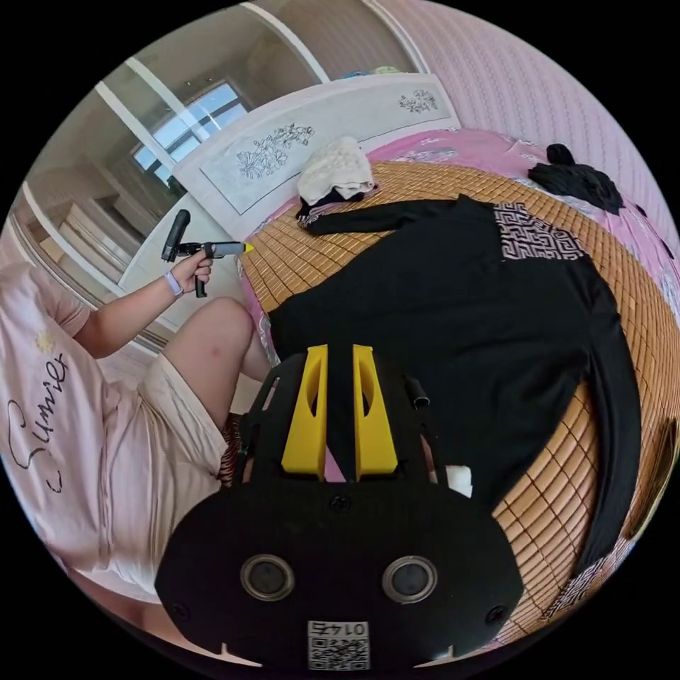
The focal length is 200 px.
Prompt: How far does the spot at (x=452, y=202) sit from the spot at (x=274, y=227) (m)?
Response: ~0.632 metres

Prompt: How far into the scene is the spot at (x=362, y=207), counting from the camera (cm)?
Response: 46.9 centimetres, roughly.

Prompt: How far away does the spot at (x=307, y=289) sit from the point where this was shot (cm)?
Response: It's 35.6 centimetres away.

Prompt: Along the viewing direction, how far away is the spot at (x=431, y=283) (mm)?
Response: Looks like 257 millimetres.

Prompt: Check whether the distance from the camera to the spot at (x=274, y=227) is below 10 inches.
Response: no

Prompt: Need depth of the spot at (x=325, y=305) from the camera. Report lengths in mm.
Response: 318 millimetres or so.

